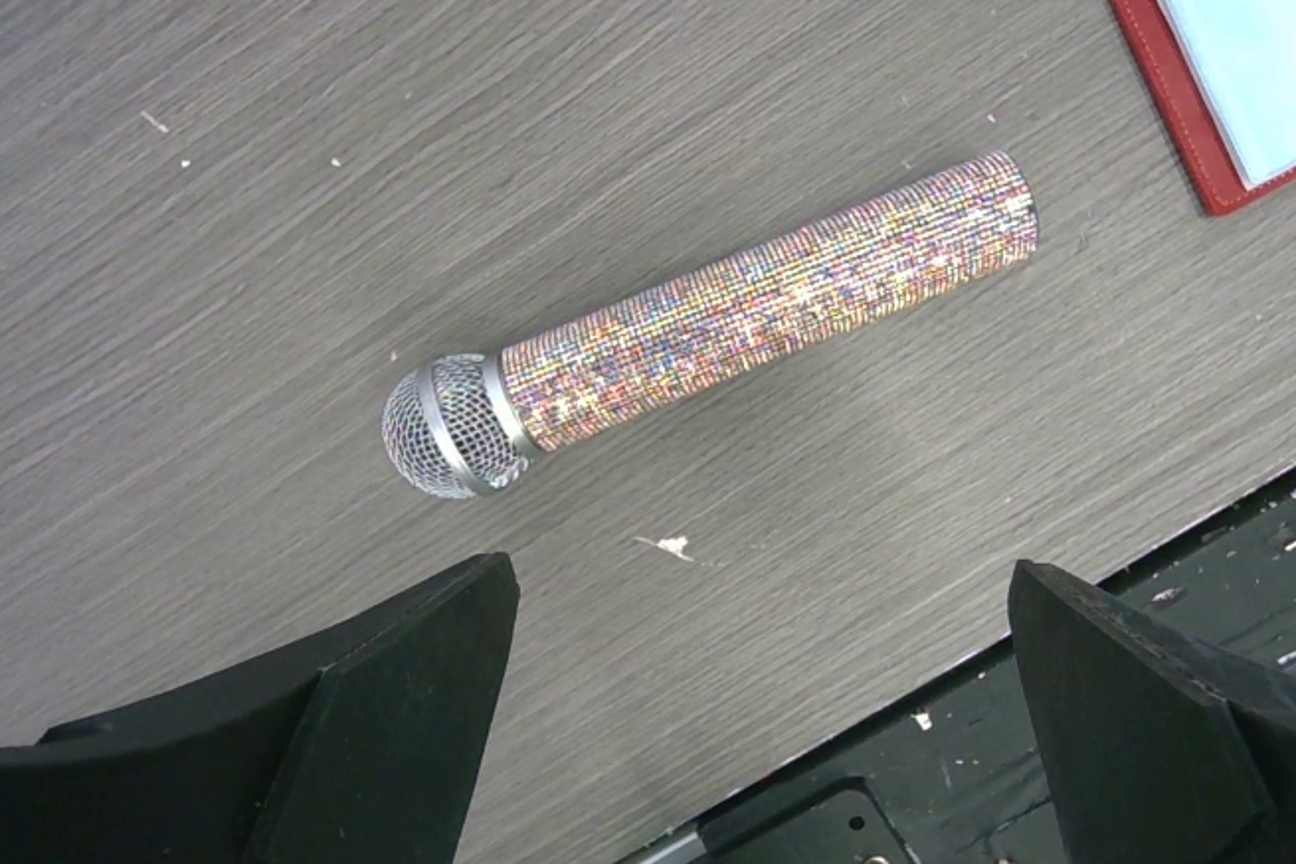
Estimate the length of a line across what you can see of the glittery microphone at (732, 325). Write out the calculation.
Actual span ≈ 22.6 cm
Edges: (391, 453), (1034, 213)
Apparent span = √((1034 - 391)² + (453 - 213)²) = 686 px
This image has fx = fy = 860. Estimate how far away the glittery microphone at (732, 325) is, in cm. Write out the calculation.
Depth = focal length × actual span / apparent span = 860 × 22.6 / 686 = 28.3 cm
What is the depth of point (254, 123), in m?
0.311
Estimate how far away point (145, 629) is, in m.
0.336
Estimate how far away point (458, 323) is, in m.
0.320
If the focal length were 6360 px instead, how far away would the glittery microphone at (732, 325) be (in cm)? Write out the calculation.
Depth = focal length × actual span / apparent span = 6360 × 22.6 / 686 = 209.5 cm
